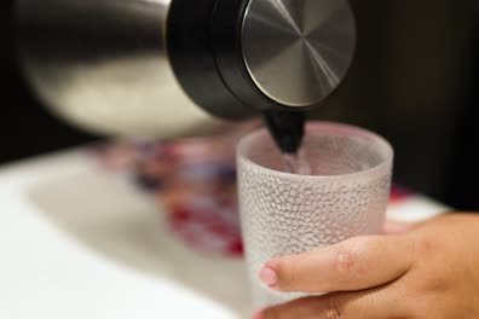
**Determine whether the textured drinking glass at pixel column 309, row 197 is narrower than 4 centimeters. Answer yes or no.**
No.

